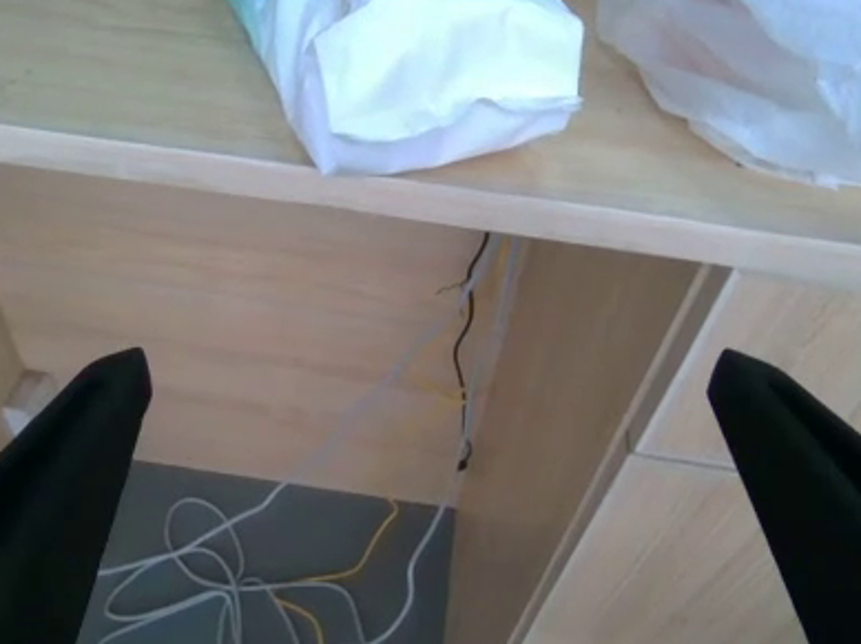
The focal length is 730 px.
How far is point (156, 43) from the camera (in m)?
0.373
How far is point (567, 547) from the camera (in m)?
0.501
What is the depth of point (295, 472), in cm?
120.3
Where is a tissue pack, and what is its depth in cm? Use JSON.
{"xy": [428, 65], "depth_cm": 26.8}
